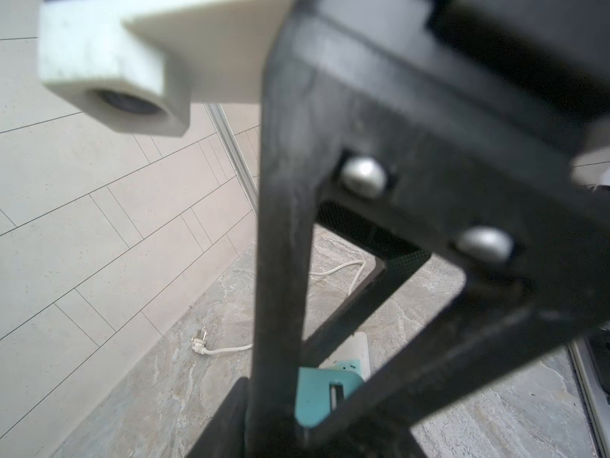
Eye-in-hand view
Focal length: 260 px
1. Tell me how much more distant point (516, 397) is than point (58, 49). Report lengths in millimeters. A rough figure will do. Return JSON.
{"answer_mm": 211}
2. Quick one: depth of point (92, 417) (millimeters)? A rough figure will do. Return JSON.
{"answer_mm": 456}
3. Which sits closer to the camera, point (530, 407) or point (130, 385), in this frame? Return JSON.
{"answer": "point (530, 407)"}
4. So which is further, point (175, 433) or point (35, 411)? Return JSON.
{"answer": "point (35, 411)"}
